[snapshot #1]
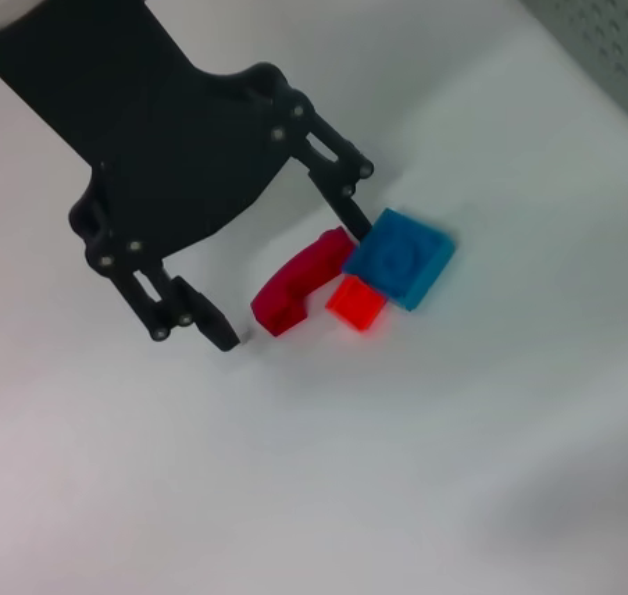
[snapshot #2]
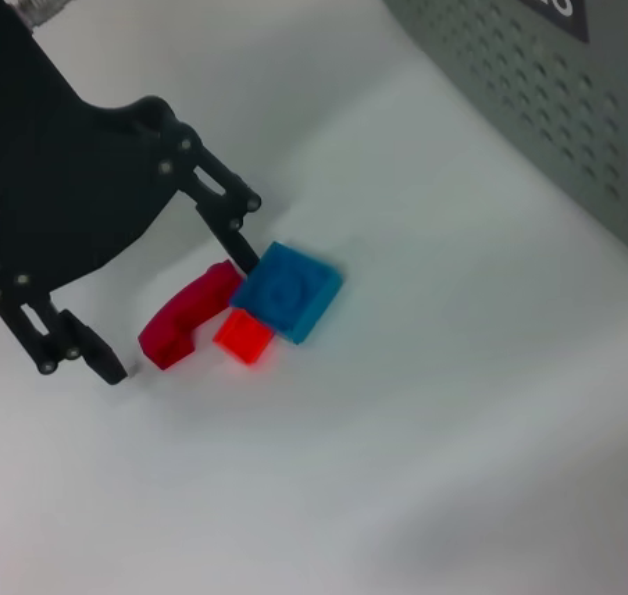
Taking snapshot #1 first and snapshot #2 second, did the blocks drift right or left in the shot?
Left.
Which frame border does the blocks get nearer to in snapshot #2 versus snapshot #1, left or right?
Left.
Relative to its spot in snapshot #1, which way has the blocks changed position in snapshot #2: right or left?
Left.
